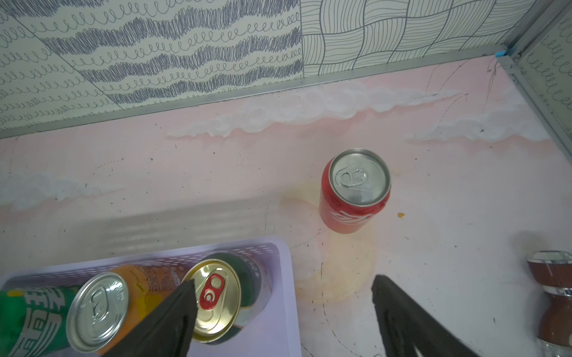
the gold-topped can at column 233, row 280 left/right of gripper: left
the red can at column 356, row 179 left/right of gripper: right
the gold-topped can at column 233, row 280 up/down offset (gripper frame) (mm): down 56
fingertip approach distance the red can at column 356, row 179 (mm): 101
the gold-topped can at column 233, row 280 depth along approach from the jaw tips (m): 0.046
